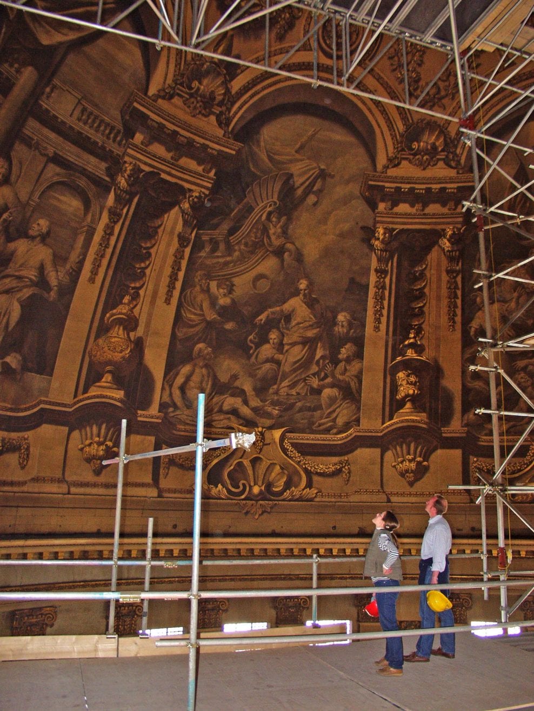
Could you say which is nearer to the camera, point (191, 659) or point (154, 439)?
point (191, 659)

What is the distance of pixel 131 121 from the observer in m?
11.0

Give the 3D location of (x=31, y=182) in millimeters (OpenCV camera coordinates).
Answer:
(-3601, -2640, 10336)

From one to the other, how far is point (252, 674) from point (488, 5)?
9053 millimetres

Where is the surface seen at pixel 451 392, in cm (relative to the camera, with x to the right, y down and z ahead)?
(358, 71, 1313)

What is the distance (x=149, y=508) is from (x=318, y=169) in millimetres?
6933

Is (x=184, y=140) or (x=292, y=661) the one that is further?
(x=184, y=140)

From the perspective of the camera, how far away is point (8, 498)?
33.0 ft

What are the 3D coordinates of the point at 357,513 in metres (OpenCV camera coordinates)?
(1.68, 2.93, 12.58)

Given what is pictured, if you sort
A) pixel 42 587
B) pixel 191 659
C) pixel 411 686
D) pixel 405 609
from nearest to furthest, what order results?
pixel 191 659, pixel 411 686, pixel 42 587, pixel 405 609

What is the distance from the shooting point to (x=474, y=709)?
5.31 metres

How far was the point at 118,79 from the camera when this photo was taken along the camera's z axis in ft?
35.5

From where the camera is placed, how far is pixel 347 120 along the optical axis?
12.6 meters

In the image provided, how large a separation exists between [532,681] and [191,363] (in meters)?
7.67

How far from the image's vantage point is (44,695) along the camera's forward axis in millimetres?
5160

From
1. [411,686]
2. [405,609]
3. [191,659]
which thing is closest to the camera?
[191,659]

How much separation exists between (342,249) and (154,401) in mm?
4658

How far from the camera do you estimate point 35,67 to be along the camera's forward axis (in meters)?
9.89

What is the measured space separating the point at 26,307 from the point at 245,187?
4.50 m

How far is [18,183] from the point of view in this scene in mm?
10188

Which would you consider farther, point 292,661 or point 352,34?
point 352,34

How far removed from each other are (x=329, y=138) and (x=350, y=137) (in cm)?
40

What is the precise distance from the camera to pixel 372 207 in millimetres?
13000
